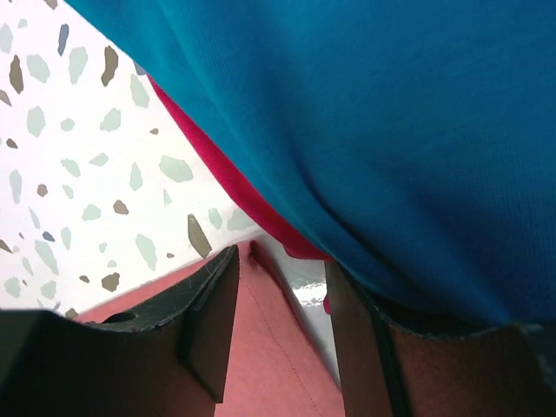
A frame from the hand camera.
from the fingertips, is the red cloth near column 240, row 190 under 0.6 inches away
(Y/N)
N
